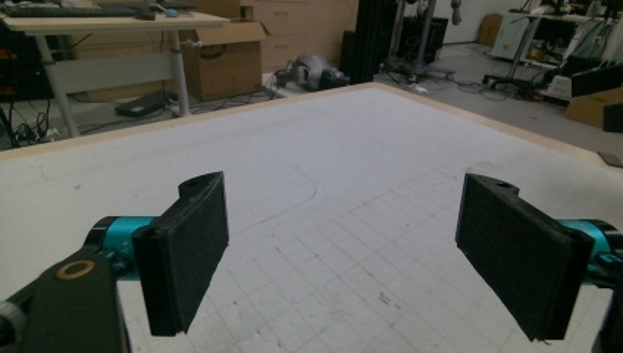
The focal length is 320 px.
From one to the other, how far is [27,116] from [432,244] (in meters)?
2.420

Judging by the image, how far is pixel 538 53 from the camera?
3.707m

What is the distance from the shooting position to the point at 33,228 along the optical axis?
24.5cm

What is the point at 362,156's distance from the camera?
38.1 cm

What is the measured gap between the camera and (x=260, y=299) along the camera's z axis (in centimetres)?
20.5

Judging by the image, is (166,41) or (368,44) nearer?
(368,44)

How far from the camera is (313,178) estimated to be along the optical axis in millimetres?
333

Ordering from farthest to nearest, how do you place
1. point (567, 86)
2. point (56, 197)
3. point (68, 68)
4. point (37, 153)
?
point (567, 86) → point (68, 68) → point (37, 153) → point (56, 197)

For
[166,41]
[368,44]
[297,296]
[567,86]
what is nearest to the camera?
[297,296]

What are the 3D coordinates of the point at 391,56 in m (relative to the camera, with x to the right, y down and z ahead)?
(0.953, -1.436, 3.811)

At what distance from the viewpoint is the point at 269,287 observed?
0.213 meters

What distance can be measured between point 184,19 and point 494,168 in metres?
1.465

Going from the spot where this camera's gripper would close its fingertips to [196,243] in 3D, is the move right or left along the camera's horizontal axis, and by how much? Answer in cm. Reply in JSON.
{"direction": "left", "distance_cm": 3.8}

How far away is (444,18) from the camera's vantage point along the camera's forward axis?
377.8 cm

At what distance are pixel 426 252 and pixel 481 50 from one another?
534.9 cm

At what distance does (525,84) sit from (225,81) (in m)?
2.797

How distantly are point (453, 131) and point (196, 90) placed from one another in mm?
2245

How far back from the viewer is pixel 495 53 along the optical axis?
399.5 cm

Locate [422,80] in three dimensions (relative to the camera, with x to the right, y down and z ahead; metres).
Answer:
(1.141, -0.996, 3.289)

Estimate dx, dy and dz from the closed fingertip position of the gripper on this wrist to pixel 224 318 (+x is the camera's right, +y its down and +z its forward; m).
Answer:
(-0.063, 0.078, 0.078)

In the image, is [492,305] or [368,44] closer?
[492,305]

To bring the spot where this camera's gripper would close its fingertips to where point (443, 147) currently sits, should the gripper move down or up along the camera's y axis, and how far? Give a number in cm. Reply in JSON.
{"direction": "up", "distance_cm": 4.5}

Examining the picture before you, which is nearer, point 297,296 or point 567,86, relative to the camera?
point 297,296

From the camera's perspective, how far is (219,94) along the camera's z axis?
7.917ft

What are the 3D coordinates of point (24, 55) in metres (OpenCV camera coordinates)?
(-1.833, -0.773, 2.020)

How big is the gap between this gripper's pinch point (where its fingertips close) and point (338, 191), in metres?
0.202

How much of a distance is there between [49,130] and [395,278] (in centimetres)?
212.8
